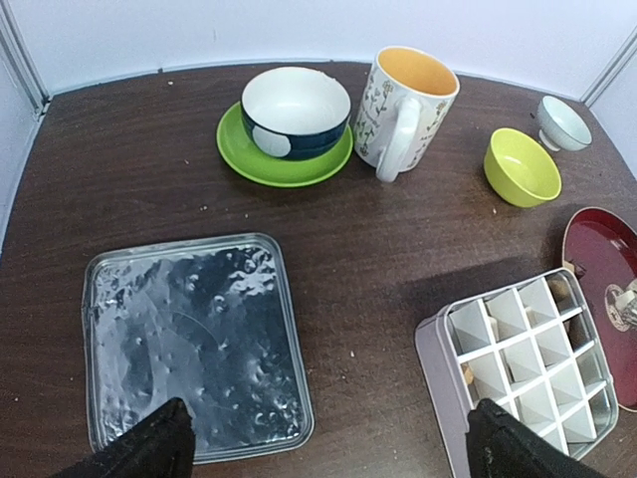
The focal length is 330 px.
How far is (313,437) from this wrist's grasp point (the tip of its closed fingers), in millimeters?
177

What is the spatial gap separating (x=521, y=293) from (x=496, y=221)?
0.099m

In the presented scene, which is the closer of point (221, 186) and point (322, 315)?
point (322, 315)

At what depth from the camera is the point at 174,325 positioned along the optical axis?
260 millimetres

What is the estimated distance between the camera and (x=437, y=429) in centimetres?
25.5

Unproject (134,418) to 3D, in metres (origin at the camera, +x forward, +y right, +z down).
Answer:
(0.217, -0.156, 0.138)

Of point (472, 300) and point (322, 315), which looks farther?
point (322, 315)

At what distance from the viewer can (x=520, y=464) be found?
60 millimetres

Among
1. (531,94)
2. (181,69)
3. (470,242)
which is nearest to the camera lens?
(470,242)

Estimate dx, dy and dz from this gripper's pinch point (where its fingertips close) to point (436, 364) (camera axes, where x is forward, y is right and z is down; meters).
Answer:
(0.161, 0.089, 0.043)

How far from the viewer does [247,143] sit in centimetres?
34.8

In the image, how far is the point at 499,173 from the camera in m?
0.352

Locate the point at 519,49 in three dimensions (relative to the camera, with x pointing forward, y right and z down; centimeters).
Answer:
(51.0, 38.2, -39.6)

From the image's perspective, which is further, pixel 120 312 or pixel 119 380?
pixel 120 312

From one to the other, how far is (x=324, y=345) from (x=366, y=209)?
0.483 feet

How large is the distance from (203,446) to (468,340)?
0.241 metres

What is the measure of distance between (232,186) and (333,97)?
14.5 cm

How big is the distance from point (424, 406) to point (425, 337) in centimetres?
6.4

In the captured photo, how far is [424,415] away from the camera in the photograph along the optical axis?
0.260 metres

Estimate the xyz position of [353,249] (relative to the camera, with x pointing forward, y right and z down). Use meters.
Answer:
(0.322, 0.026, 0.001)

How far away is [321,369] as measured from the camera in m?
0.267

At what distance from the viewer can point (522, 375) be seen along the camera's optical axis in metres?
0.265

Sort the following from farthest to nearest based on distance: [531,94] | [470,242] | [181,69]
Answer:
[531,94], [181,69], [470,242]

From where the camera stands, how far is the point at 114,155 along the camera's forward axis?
1.079 feet

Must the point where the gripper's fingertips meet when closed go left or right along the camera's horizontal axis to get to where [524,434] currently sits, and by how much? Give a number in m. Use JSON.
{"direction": "right", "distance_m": 0.049}

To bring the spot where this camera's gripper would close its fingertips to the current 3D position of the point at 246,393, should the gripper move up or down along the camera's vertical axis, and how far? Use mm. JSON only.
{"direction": "down", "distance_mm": 63}

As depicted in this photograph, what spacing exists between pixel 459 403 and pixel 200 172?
1.080 feet
